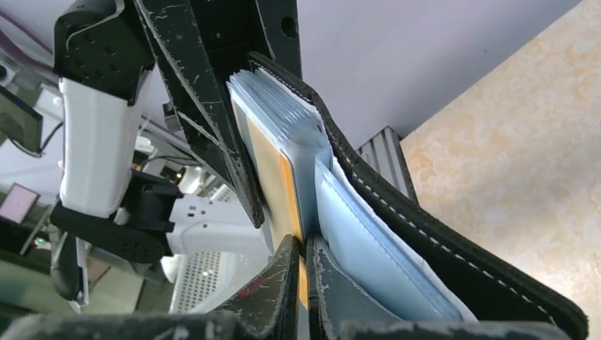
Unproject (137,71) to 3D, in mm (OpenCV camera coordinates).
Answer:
(-119, -71, 285)

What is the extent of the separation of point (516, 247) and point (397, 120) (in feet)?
1.210

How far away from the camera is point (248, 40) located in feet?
0.618

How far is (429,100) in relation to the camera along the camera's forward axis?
70.9cm

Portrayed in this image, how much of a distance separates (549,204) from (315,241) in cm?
41.0

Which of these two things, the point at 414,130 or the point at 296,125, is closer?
the point at 296,125

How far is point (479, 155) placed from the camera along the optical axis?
0.540 meters

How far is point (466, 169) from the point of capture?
0.547 metres

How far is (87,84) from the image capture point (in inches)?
11.73

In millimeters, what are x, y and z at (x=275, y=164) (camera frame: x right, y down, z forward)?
(-8, -2, 126)

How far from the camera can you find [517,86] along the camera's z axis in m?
0.546

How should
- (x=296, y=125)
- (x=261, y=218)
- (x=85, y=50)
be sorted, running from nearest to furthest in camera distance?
(x=296, y=125), (x=261, y=218), (x=85, y=50)

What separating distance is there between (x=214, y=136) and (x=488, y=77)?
0.560 metres

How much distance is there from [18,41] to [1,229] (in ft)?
14.997

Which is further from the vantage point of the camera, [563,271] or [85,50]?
[563,271]

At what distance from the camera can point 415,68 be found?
2.185ft

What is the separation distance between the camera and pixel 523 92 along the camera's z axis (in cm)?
53.3

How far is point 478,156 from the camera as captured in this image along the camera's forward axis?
54.1 centimetres

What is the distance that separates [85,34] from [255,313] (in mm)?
261

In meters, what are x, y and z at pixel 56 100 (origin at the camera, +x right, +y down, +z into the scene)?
(-0.420, -0.119, 0.675)

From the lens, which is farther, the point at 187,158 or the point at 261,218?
the point at 187,158

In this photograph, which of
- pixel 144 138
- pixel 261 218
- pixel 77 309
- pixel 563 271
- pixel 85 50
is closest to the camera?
pixel 261 218
